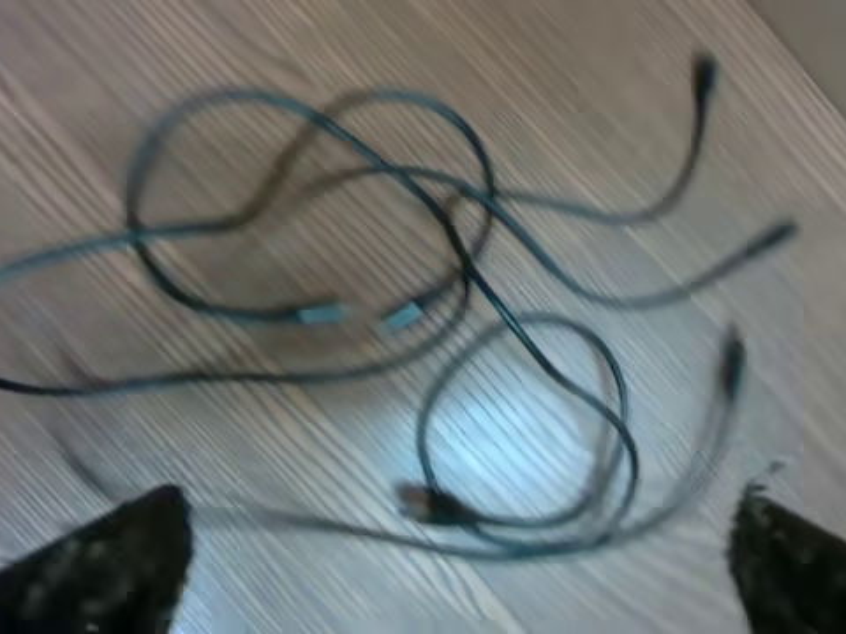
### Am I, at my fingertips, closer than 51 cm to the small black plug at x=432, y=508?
yes

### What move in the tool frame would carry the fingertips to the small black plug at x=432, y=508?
2.0 cm to the left, 17.1 cm down and 17.7 cm forward

